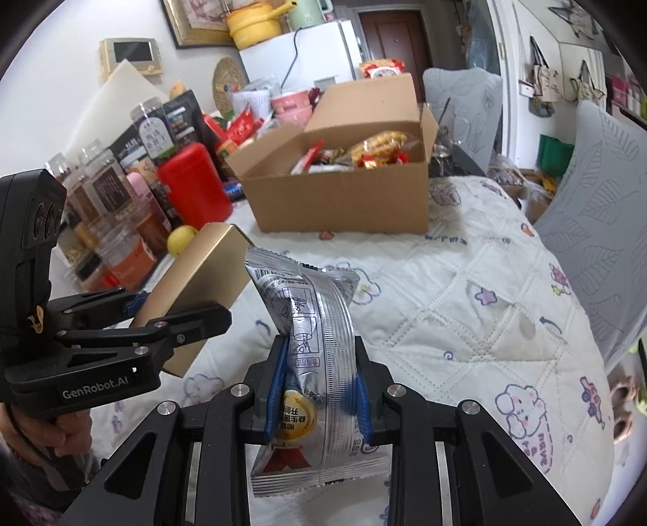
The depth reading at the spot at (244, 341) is 0.227 meters.
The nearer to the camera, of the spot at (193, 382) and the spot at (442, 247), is the spot at (193, 382).
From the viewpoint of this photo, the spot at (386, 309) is 0.211 meters away.
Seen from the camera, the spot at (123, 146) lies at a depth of 0.354 meters.
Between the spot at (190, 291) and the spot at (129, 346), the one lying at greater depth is the spot at (190, 291).
